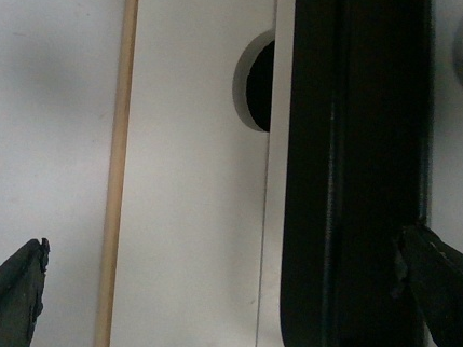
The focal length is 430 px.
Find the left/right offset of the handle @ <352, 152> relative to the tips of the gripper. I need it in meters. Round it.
0.04 right
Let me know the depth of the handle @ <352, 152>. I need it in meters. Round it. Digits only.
0.10
